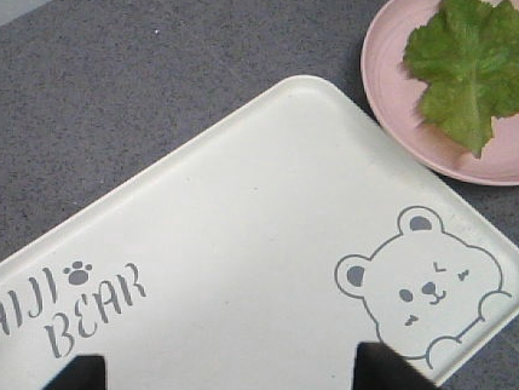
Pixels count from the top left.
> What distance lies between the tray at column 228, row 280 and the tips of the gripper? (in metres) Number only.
0.329
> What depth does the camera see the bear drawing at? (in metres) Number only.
0.450
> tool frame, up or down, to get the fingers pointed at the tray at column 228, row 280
down
